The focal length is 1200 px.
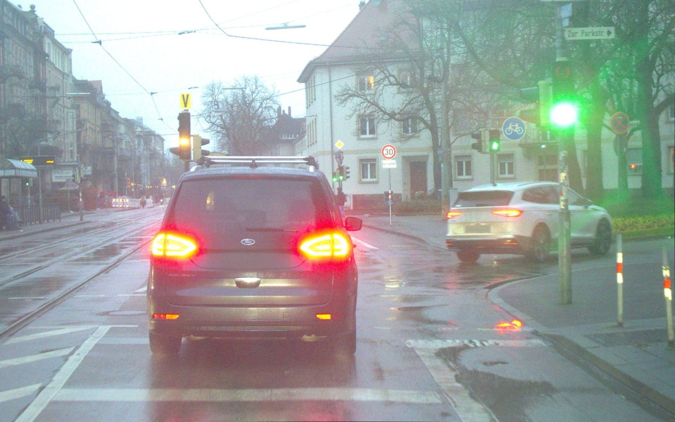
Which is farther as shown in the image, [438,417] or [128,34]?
[128,34]

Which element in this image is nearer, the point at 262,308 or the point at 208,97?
the point at 262,308

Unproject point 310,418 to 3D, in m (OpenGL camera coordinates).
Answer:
(-0.20, -1.68, -9.59)

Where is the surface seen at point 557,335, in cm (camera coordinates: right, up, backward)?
(240, -138, -1298)

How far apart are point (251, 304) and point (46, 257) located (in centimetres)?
1811

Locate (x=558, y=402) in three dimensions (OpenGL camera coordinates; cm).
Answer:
(164, -143, -885)

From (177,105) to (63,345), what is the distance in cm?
1689

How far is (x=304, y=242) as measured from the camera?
31.7 ft

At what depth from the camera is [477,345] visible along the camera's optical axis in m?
12.1

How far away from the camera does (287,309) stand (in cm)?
968

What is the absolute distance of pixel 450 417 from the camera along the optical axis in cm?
839

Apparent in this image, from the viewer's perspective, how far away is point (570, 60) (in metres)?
38.3

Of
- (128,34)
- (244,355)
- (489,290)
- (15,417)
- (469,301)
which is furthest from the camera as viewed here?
(128,34)

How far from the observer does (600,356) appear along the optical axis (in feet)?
35.2

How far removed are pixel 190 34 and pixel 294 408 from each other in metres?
24.6

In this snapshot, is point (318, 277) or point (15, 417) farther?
point (318, 277)

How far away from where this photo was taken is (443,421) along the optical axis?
8117 mm

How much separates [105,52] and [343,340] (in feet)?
62.9

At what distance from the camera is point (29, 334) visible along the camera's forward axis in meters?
12.6

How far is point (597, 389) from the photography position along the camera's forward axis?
380 inches

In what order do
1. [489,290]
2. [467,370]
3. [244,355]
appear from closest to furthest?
1. [244,355]
2. [467,370]
3. [489,290]

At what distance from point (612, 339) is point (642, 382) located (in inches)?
90.7

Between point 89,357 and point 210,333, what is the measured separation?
1.28 metres
